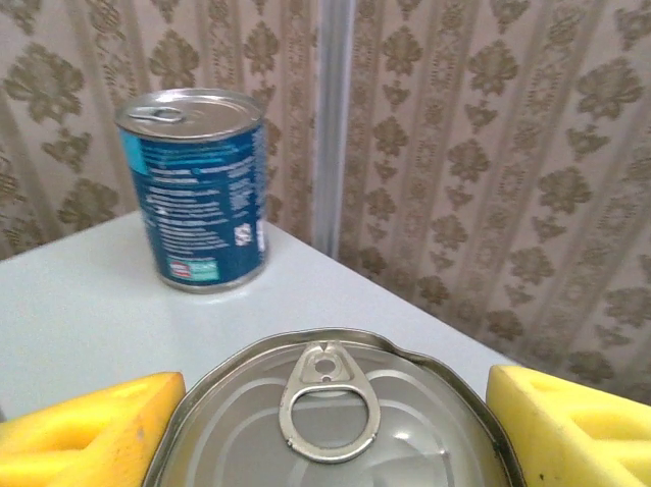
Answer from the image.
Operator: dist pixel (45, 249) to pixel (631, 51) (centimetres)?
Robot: ~61.2 cm
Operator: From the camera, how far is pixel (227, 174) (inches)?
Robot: Somewhere near 8.9 in.
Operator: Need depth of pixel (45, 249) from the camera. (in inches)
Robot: It's roughly 11.8 in from the lens.
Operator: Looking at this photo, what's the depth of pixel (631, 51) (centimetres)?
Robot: Estimated at 43.9 cm.
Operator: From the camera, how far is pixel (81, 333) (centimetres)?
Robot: Close to 23.7 cm.
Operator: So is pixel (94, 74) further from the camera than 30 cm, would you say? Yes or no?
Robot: yes
